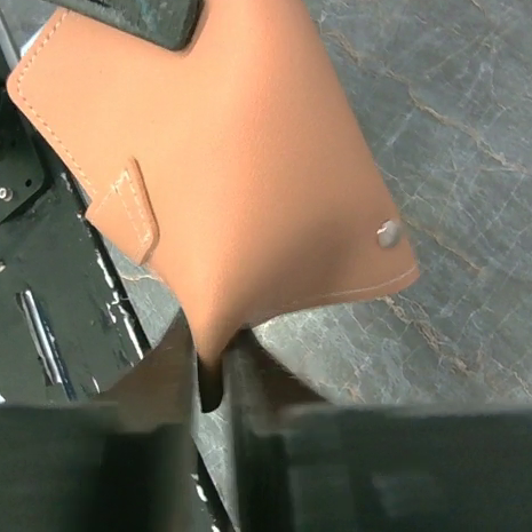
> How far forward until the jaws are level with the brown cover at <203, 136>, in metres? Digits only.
0.009
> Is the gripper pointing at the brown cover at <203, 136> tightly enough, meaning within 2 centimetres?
no
